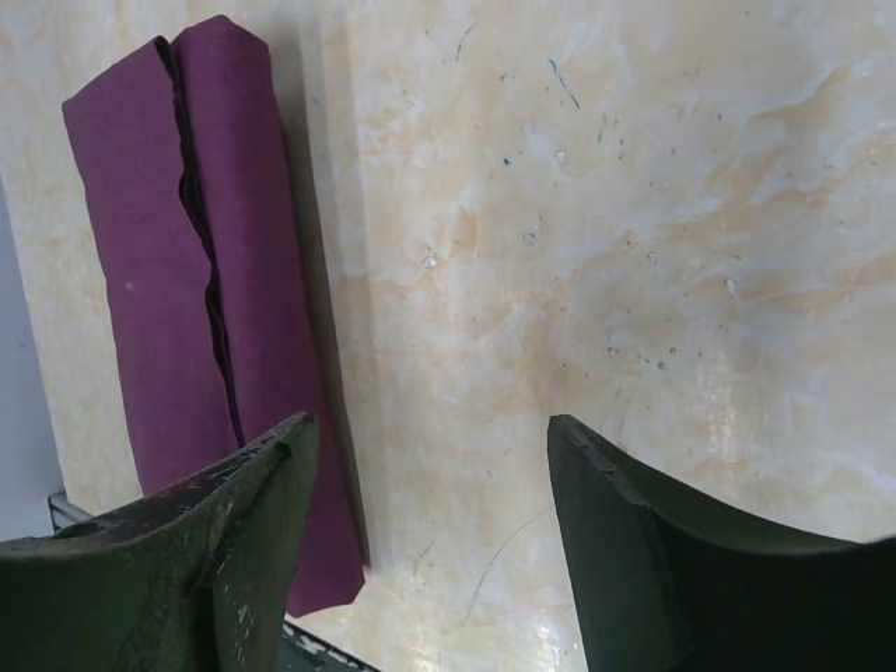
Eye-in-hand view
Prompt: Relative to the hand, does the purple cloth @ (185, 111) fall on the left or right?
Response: left

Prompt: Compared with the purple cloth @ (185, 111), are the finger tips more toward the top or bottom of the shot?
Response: bottom

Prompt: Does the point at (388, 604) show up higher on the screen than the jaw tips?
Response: no

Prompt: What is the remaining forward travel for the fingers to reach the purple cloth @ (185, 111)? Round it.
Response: approx. 0.19 m

